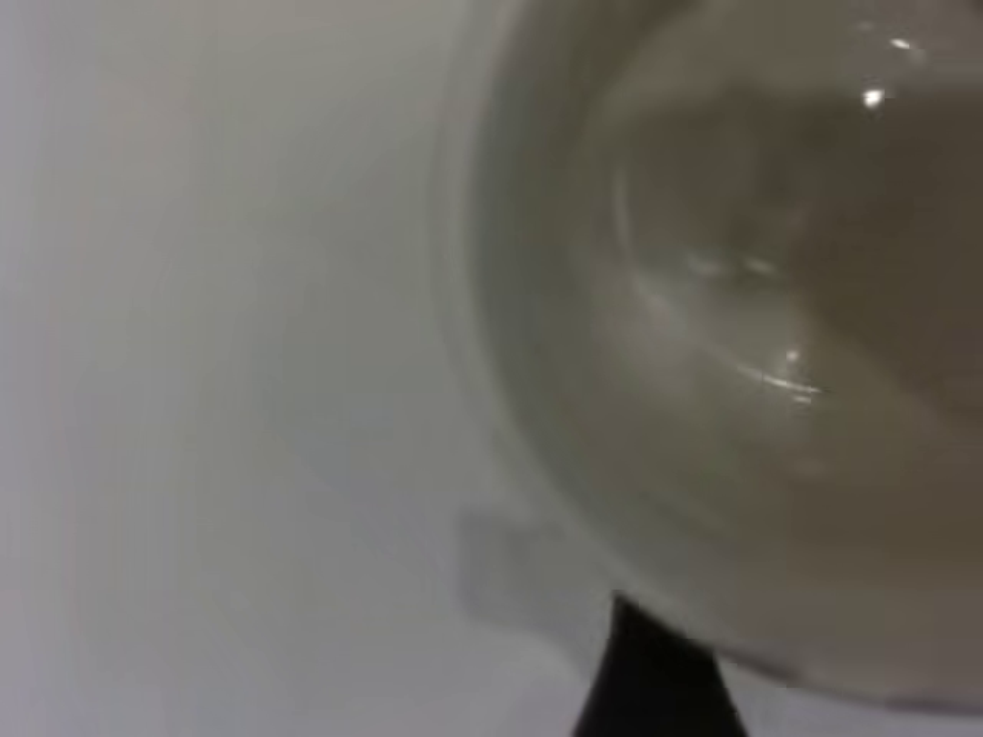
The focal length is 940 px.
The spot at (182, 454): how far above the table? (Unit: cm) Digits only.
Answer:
0.0
